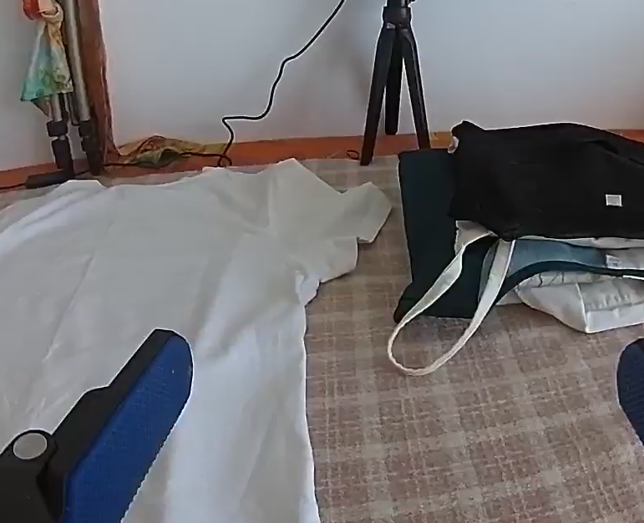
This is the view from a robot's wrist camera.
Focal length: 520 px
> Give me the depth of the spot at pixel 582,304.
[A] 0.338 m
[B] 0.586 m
[A] 0.338 m
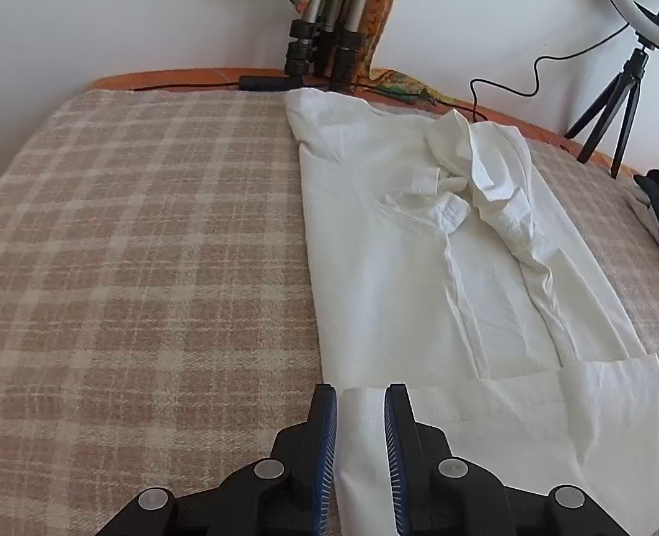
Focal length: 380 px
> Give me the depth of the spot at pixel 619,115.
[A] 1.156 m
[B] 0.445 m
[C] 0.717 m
[B] 0.445 m
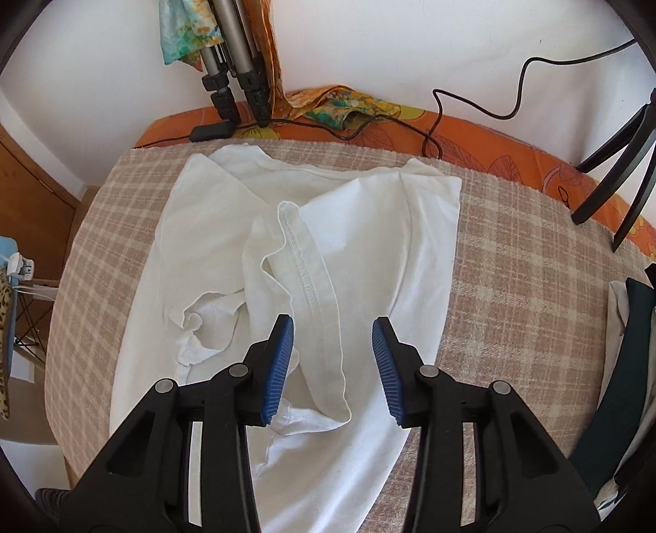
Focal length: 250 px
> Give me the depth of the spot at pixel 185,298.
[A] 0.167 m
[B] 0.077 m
[A] 0.167 m
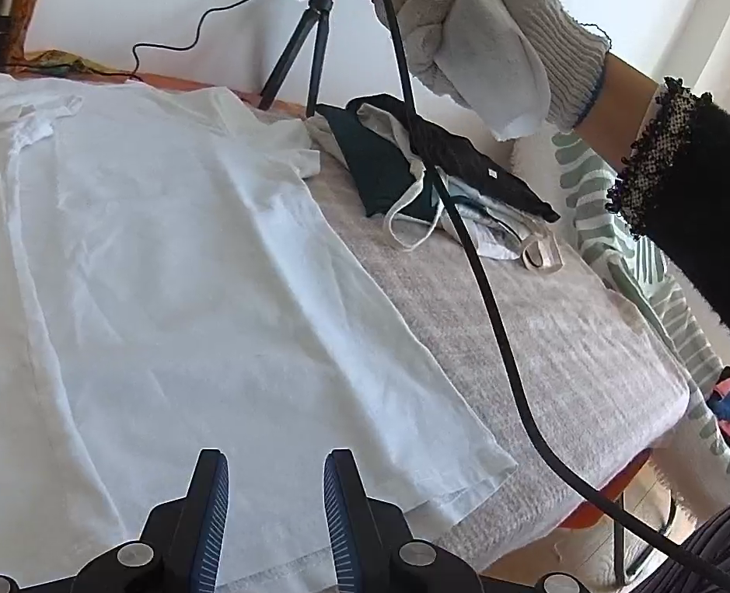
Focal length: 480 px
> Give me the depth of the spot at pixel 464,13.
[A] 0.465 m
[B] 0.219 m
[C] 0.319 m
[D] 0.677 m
[B] 0.219 m
